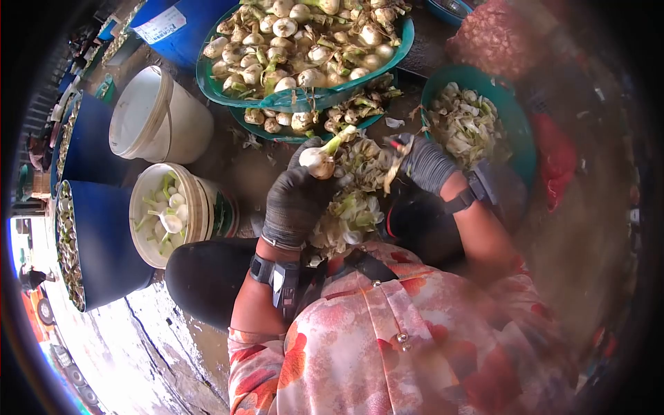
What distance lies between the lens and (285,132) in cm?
57.4

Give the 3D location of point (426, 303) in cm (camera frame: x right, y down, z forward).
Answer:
(10.3, 10.2, 20.4)

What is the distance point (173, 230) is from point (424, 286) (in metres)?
0.57

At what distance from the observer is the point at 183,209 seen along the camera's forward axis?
479 mm

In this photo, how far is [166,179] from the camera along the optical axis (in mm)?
519

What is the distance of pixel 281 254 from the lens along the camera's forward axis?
29.4 cm

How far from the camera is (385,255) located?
36.4 cm

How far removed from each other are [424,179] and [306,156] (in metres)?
0.18

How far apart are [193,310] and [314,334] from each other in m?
0.23

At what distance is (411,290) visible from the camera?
0.747 ft

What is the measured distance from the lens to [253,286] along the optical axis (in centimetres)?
28.5

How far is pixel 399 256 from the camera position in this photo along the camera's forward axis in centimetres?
36.6

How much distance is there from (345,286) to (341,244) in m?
0.39

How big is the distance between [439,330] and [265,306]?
23.0 centimetres

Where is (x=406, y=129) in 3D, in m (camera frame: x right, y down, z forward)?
(0.272, -0.303, 0.716)

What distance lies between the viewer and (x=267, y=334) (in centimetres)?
27.0

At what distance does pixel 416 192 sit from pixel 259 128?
49.7 cm

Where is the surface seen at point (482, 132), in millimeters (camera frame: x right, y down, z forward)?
(513, -271, 562)
